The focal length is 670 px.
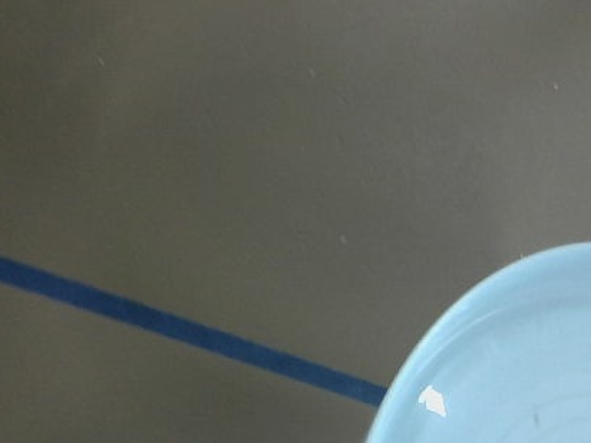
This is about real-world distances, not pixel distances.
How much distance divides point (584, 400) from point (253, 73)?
19.0 cm

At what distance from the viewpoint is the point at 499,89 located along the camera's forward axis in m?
0.34

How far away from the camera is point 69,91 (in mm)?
275

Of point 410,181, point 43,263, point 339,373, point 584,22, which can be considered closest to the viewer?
point 43,263

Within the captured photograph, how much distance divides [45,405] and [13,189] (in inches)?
3.38

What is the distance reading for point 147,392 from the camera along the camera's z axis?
27.1 centimetres

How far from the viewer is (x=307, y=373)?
0.29 metres

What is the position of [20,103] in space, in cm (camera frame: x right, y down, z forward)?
(-11.0, -4.7, 26.9)

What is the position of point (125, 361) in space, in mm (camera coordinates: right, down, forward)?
(-69, 57, 269)

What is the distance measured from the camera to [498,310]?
0.19 meters

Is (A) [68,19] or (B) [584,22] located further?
(B) [584,22]

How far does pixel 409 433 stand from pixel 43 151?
0.18m

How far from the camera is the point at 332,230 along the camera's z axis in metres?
0.30

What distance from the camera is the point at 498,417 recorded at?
186 millimetres

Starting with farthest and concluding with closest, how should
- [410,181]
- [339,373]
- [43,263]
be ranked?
[410,181]
[339,373]
[43,263]

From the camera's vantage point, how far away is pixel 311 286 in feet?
0.98

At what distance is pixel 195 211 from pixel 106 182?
3.8cm

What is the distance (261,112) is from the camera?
11.80 inches

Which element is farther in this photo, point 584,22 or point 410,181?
point 584,22

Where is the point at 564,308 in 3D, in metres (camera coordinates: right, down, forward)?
(0.080, 0.026, 0.198)

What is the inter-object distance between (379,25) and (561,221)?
0.445ft

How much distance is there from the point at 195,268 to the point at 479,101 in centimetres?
16.5

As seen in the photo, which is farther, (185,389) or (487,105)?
(487,105)
